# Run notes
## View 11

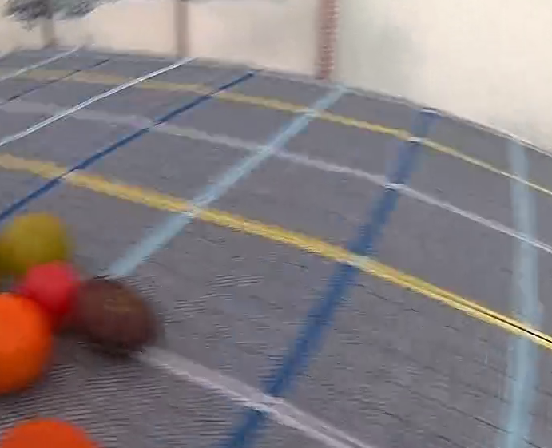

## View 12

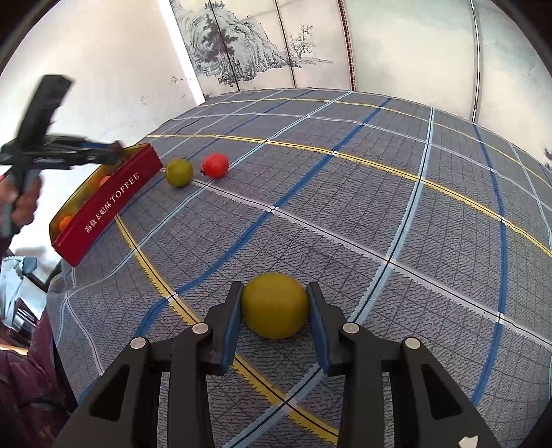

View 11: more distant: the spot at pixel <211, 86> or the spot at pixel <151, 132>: the spot at pixel <211, 86>
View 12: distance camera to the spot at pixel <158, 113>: 55.6 inches
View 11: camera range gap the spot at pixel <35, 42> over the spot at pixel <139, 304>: 47.3 inches
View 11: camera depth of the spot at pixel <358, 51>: 33.9 inches
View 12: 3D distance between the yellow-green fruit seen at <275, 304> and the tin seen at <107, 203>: 11.7 inches
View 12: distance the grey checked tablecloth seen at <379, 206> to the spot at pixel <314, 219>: 2.3 inches
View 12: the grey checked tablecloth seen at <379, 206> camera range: 6.4 inches
